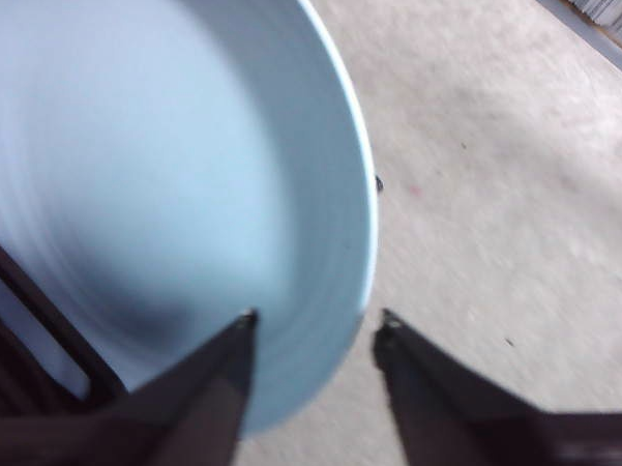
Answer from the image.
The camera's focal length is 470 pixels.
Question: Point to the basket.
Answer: Can't see any basket.

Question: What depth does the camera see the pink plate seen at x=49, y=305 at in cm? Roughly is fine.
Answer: Not in frame.

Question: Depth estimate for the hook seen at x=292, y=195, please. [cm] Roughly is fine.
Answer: Not in the image.

